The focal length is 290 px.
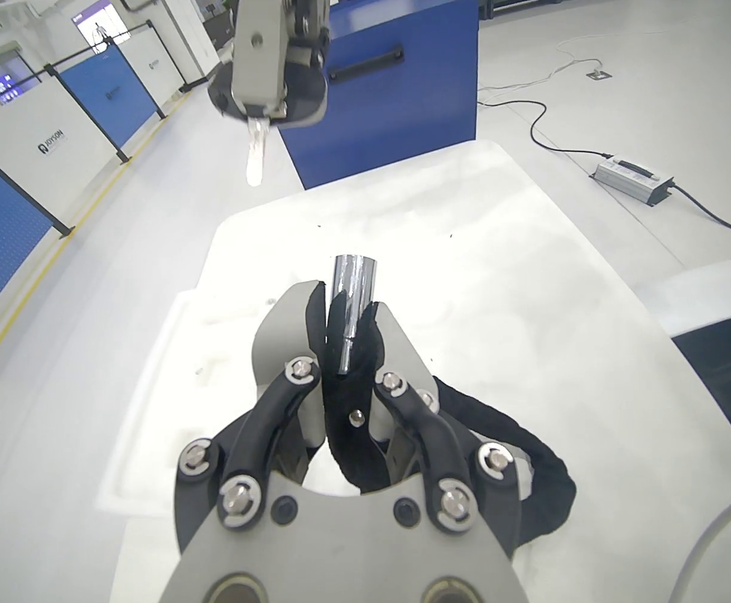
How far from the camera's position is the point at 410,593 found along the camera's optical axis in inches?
1.77

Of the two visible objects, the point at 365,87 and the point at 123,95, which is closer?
the point at 365,87

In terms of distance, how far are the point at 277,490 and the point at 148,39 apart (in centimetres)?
656.1

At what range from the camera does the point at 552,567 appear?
0.197 m

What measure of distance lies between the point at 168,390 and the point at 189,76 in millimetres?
6591

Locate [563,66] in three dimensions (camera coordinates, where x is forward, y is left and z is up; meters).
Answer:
(2.012, -1.411, 1.669)

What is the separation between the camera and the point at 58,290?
1.884m

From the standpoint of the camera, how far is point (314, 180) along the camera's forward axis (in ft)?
2.215

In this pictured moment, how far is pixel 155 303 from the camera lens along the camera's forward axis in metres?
1.482

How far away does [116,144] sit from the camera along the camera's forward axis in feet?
10.630

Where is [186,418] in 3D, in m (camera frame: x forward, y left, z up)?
(0.304, 0.201, -0.132)

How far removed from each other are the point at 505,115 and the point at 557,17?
2.079 metres

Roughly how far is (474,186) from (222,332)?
1.495 ft

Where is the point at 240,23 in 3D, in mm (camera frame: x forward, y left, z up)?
(115, 53, 119)

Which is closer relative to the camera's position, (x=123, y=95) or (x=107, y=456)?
(x=107, y=456)

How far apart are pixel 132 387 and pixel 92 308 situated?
0.871 m

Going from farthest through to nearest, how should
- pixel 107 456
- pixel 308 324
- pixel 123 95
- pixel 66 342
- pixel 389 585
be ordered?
pixel 123 95, pixel 66 342, pixel 107 456, pixel 308 324, pixel 389 585

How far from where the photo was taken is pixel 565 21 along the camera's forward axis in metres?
2.550

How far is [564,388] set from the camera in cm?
27.4

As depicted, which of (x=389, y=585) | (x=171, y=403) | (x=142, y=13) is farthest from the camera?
(x=142, y=13)

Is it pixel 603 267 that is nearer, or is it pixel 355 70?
pixel 603 267

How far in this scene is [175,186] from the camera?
7.928 feet

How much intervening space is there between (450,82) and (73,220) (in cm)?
374.1
